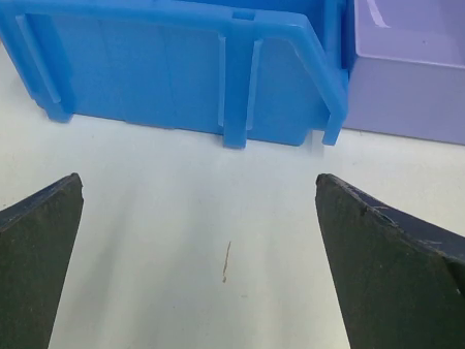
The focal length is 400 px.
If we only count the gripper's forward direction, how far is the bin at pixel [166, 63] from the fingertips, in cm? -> around 10.6 cm
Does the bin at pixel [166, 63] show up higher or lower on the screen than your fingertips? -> higher
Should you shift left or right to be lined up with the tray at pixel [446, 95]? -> right
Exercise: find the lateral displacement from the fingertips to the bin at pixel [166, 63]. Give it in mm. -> left: 18 mm
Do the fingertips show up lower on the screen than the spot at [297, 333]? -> no
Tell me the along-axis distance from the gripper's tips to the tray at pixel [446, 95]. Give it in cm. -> around 10.0 cm
